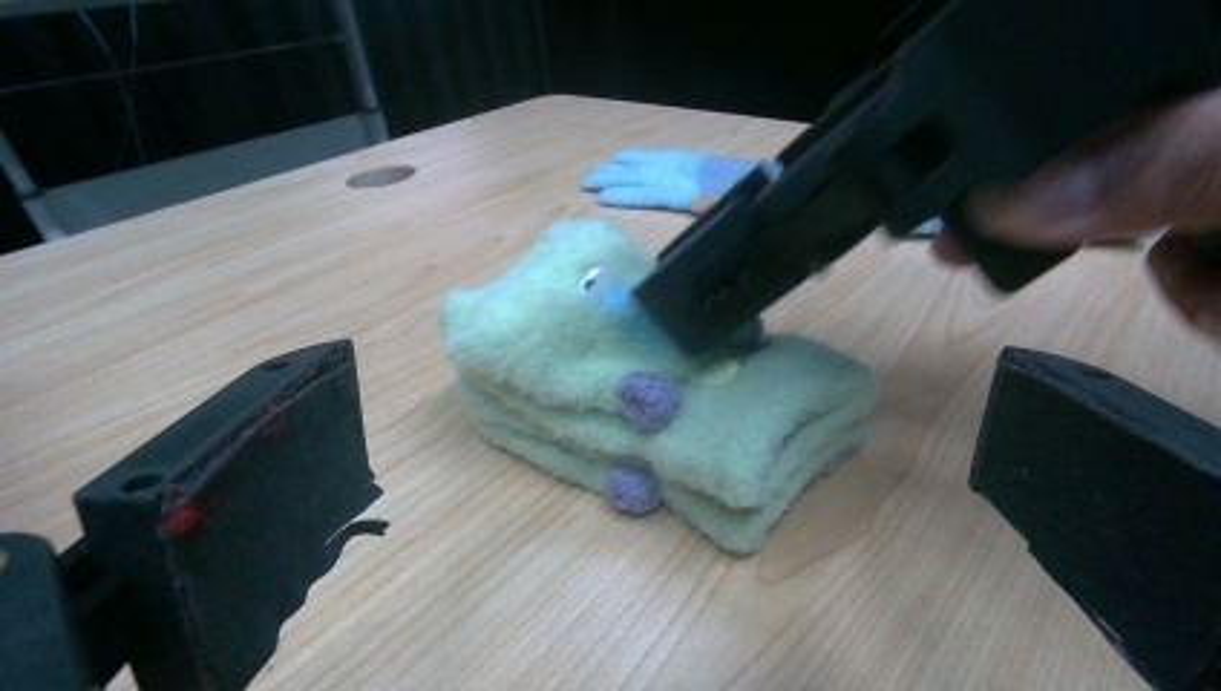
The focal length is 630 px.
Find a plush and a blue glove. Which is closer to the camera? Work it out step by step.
Plush: pixel (701, 436), depth ≈ 15.4 cm
Blue glove: pixel (655, 179), depth ≈ 37.1 cm
Compare the depths: 15.4 < 37.1
Closer: plush
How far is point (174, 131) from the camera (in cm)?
147.5
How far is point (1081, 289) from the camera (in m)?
0.25
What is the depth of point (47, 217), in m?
1.31
